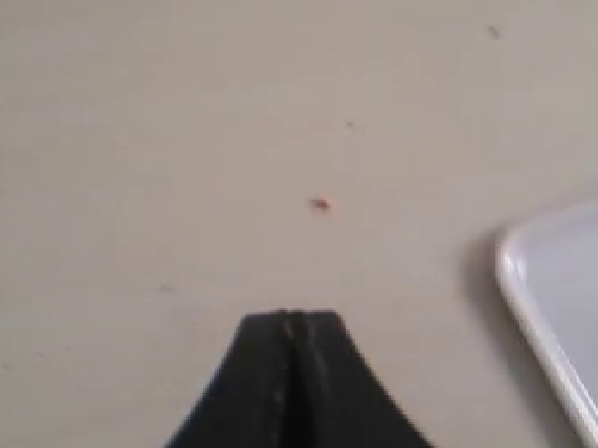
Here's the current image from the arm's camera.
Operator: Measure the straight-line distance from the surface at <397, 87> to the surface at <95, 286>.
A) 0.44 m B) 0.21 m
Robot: B)
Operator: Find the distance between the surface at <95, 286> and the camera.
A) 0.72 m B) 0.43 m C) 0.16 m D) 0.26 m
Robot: B)
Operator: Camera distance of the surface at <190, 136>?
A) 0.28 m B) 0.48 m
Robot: B)
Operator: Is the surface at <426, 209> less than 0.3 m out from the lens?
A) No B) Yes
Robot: A)
